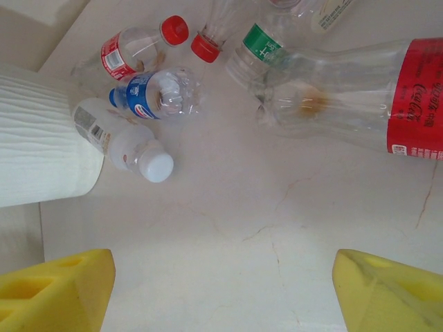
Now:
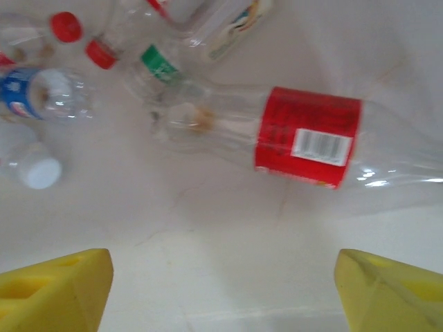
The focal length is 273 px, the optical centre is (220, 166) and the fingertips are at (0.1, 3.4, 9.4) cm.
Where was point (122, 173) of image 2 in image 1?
[228, 164]
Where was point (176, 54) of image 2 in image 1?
[281, 30]
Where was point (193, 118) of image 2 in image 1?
[304, 95]
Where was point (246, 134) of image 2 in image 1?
[373, 106]
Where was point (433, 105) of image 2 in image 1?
out of view
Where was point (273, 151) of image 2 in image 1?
[418, 122]
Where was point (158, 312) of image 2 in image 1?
[268, 315]
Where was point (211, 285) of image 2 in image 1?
[329, 292]
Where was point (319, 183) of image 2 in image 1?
out of view
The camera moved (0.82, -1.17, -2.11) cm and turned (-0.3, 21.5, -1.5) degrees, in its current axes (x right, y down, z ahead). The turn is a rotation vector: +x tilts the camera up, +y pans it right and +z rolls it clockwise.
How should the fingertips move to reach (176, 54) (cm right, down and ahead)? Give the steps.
Match in image 1: (281, 30)
Lens distortion: small
Corrected for the turn = (281, 30) rotated by (0.3, -21.5, 1.5) degrees = (181, 30)
Disparity in y = 30 - 54 = -24 px
Pixels from centre = 30 - 166 = -136 px
Depth = (focal length * move down - pixels from centre * move ahead) / disparity = (273 * (-1.17) - (-136) * (-2.11)) / (-24) = (-319.41 - 286.96) / (-24) = -606.37 / (-24) = 25.3 cm
Right of the camera = (x - centre x) * depth / focal length = (176 - 220) * 25.3 / 273 = -4.1 cm
Down from the camera = (y - centre y) * depth / focal length = (54 - 166) * 25.3 / 273 = -10.4 cm
From the fingertips = (right, down, depth) - fingertips = (-4.1, -10.4, 25.3) - (0.1, 3.4, 9.4) = (-4.2, -13.8, 15.9) cm
If I closed now, would that point be between the fingertips? no
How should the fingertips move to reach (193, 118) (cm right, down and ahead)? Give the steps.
Match in image 1: (304, 95)
Lens distortion: small
Corrected for the turn = (304, 95) rotated by (0.3, -21.5, 1.5) degrees = (201, 97)
Disparity in y = 97 - 118 = -21 px
Pixels from centre = 97 - 166 = -69 px
Depth = (focal length * move down - pixels from centre * move ahead) / disparity = (273 * (-1.17) - (-69) * (-2.11)) / (-21) = (-319.41 - 145.59) / (-21) = -465 / (-21) = 22.1 cm
Right of the camera = (x - centre x) * depth / focal length = (193 - 220) * 22.1 / 273 = -2.2 cm
Down from the camera = (y - centre y) * depth / focal length = (118 - 166) * 22.1 / 273 = -3.9 cm
From the fingertips = (right, down, depth) - fingertips = (-2.2, -3.9, 22.1) - (0.1, 3.4, 9.4) = (-2.3, -7.3, 12.7) cm
If I closed now, would that point be between the fingertips? no
